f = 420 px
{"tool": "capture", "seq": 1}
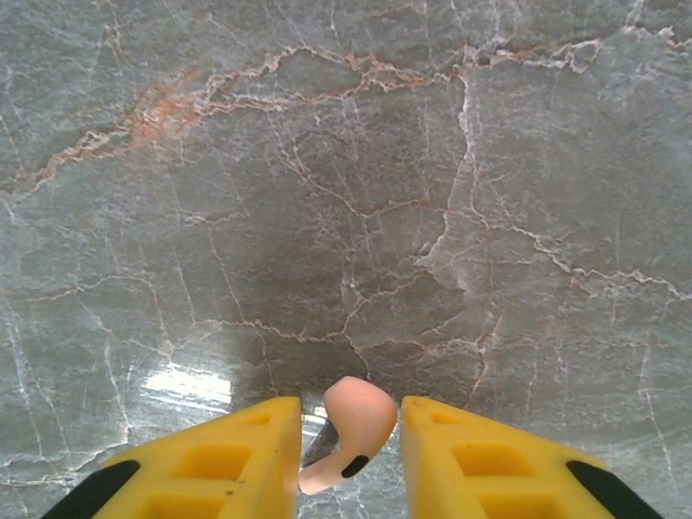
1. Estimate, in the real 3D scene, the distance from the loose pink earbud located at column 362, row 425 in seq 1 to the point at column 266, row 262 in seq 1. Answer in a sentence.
A straight line from the loose pink earbud located at column 362, row 425 in seq 1 to the point at column 266, row 262 in seq 1 would be 0.040 metres long.
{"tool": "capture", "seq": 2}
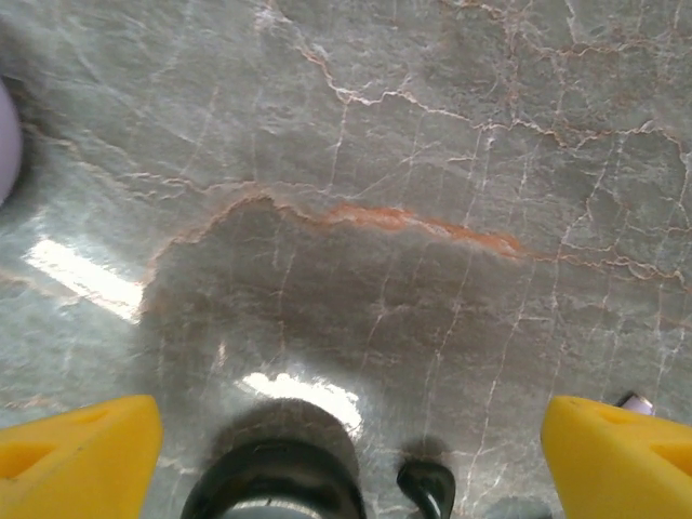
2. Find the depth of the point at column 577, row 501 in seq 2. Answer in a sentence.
Measured from the camera, the point at column 577, row 501 in seq 2 is 0.081 metres away.
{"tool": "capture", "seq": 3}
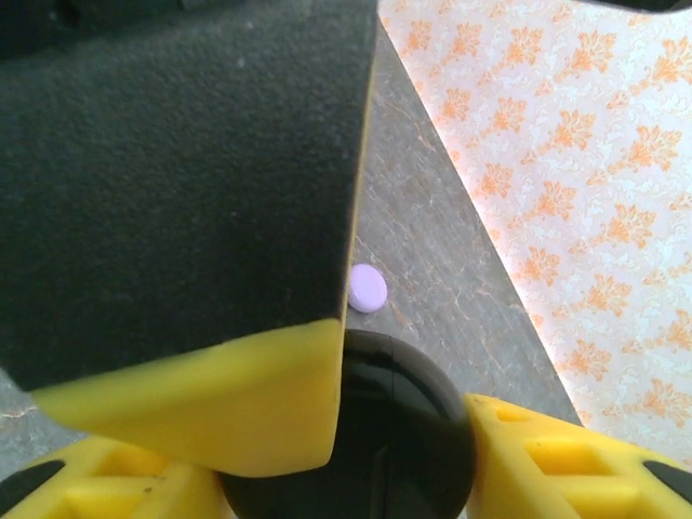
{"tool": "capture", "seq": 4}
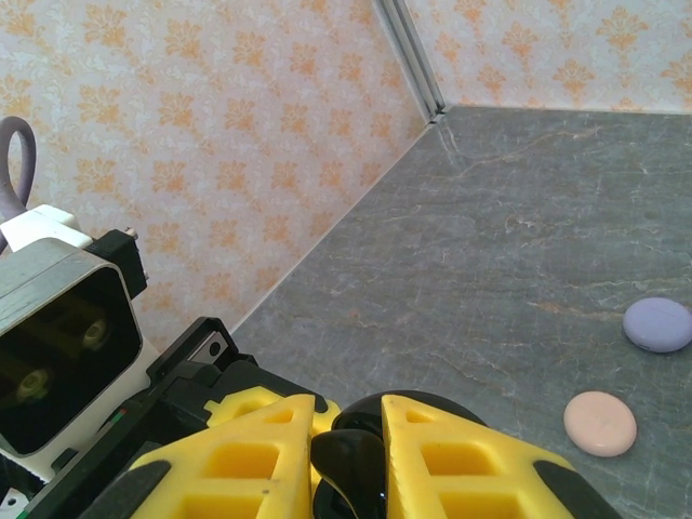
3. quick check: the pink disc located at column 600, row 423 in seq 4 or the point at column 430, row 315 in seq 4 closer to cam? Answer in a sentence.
When the pink disc located at column 600, row 423 in seq 4 and the point at column 430, row 315 in seq 4 are compared by distance to the camera, the closer is the pink disc located at column 600, row 423 in seq 4.
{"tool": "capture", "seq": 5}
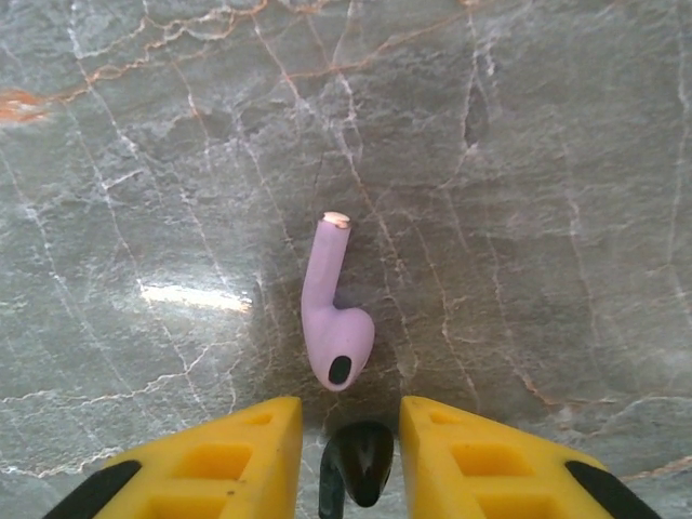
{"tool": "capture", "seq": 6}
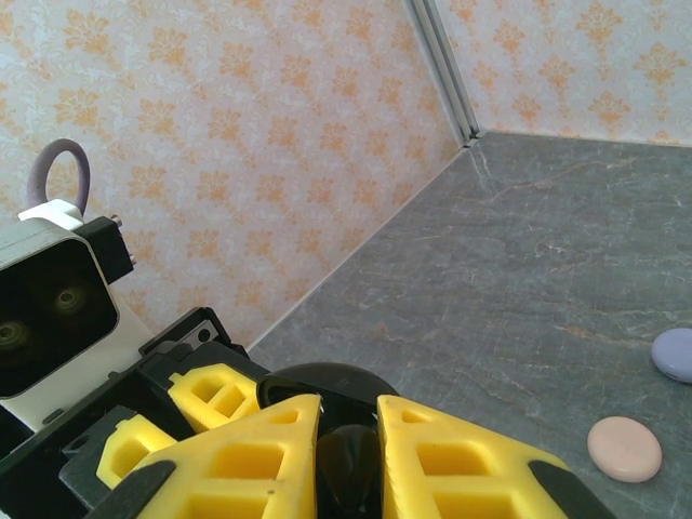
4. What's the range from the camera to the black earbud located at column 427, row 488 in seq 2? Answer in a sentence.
Relative to the camera, the black earbud located at column 427, row 488 in seq 2 sits at a depth of 0.116 metres.
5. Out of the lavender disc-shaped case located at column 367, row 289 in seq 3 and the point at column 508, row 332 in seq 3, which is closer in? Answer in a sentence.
Out of the lavender disc-shaped case located at column 367, row 289 in seq 3 and the point at column 508, row 332 in seq 3, closest to the camera is the lavender disc-shaped case located at column 367, row 289 in seq 3.
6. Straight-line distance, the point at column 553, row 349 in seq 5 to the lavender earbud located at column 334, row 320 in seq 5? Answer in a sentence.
The point at column 553, row 349 in seq 5 and the lavender earbud located at column 334, row 320 in seq 5 sit about 0.045 metres from each other.
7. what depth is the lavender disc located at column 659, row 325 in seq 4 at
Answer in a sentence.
The lavender disc located at column 659, row 325 in seq 4 lies at roughly 0.349 metres from the camera.
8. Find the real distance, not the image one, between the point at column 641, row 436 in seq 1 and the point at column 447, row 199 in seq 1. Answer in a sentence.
The distance from the point at column 641, row 436 in seq 1 to the point at column 447, row 199 in seq 1 is 0.077 metres.
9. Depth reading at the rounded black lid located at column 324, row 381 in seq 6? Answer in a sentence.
The camera sees the rounded black lid located at column 324, row 381 in seq 6 at a depth of 0.112 metres.
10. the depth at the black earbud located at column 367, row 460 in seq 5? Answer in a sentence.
The distance from the camera to the black earbud located at column 367, row 460 in seq 5 comes out to 0.087 metres.
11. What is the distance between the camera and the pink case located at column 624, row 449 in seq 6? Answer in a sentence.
In camera coordinates, the pink case located at column 624, row 449 in seq 6 has a depth of 0.327 metres.
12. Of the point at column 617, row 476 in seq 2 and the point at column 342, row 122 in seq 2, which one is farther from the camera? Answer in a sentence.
Looking at the point at column 342, row 122 in seq 2 and the point at column 617, row 476 in seq 2, the one further back is the point at column 342, row 122 in seq 2.
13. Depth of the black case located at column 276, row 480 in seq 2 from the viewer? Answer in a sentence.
The black case located at column 276, row 480 in seq 2 has a depth from the camera of 0.105 metres.
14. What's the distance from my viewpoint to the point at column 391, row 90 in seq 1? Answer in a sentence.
In camera coordinates, the point at column 391, row 90 in seq 1 has a depth of 0.085 metres.
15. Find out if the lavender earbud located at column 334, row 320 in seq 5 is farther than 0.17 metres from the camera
No.
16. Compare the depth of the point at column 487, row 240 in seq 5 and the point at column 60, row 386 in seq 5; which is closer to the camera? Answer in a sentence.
Of the two, the point at column 487, row 240 in seq 5 and the point at column 60, row 386 in seq 5, the one nearest the camera is the point at column 487, row 240 in seq 5.
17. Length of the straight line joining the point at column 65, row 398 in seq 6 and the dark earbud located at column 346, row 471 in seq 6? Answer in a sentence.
Measured in 3D, the distance from the point at column 65, row 398 in seq 6 to the dark earbud located at column 346, row 471 in seq 6 is 0.130 metres.
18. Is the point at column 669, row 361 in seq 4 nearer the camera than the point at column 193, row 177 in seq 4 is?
Yes.
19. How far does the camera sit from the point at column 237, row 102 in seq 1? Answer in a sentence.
From where the picture was taken, the point at column 237, row 102 in seq 1 is about 0.085 metres away.
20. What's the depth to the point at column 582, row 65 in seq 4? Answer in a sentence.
The z-distance from the camera to the point at column 582, row 65 in seq 4 is 0.582 metres.
